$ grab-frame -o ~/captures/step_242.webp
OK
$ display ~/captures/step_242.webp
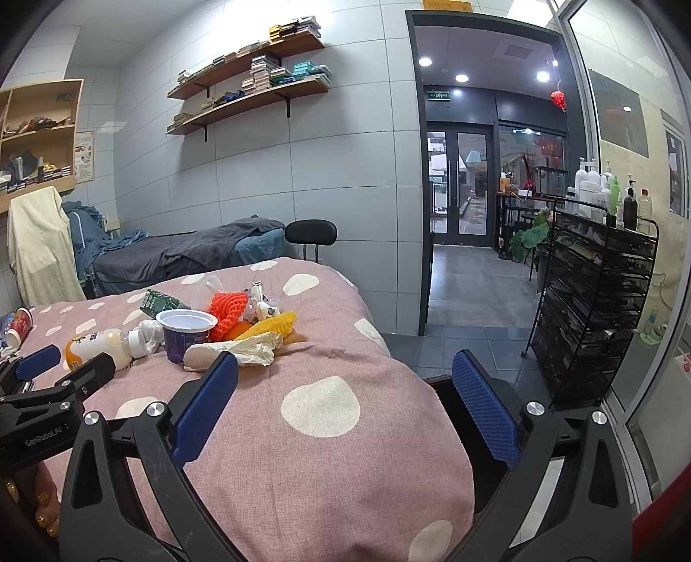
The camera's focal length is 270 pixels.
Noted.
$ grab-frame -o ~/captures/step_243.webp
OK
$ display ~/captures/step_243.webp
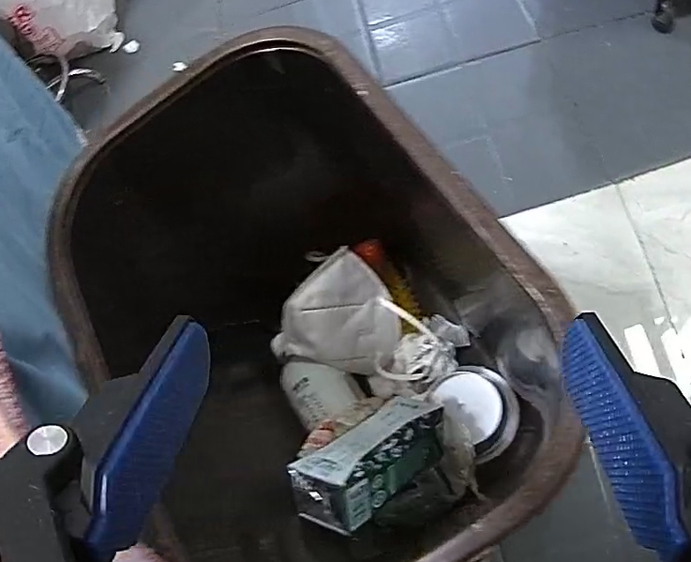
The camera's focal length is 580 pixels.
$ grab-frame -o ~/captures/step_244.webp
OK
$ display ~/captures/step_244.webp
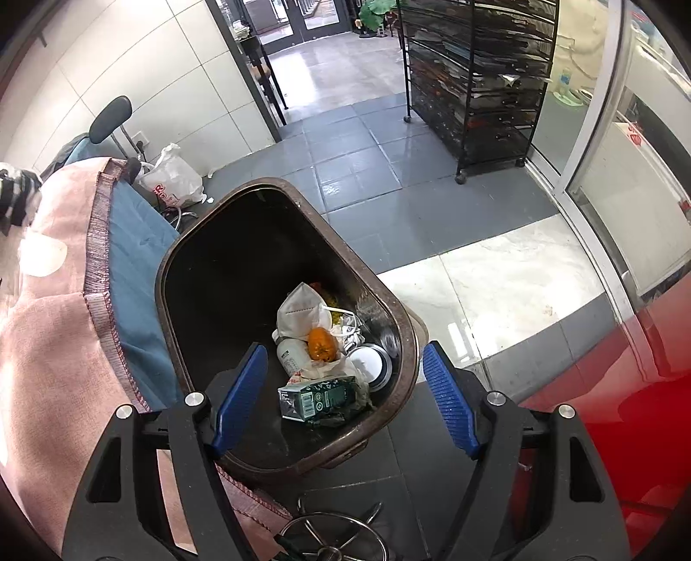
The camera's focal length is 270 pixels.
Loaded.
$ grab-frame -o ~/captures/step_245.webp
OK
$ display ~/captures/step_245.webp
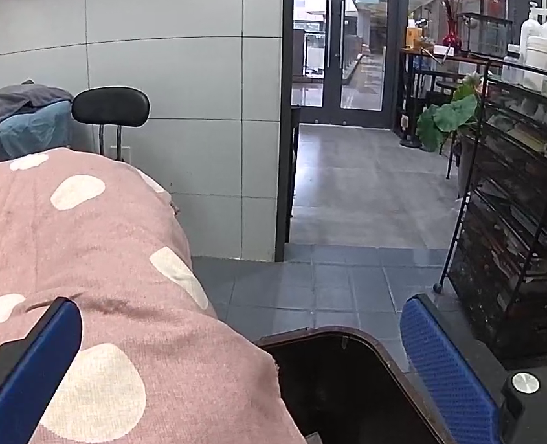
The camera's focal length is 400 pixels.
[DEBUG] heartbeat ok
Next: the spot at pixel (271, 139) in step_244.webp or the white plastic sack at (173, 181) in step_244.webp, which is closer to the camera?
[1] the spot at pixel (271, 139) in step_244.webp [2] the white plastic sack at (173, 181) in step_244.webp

[2] the white plastic sack at (173, 181) in step_244.webp

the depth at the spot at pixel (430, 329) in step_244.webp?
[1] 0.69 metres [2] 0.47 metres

[1] 0.69 metres

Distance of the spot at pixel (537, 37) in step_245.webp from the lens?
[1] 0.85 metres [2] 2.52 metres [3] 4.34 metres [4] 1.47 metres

[1] 0.85 metres

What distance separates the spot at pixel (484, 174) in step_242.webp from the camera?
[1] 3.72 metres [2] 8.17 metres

[1] 3.72 metres

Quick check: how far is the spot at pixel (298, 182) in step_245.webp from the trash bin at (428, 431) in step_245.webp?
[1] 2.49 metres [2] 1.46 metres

[1] 2.49 metres

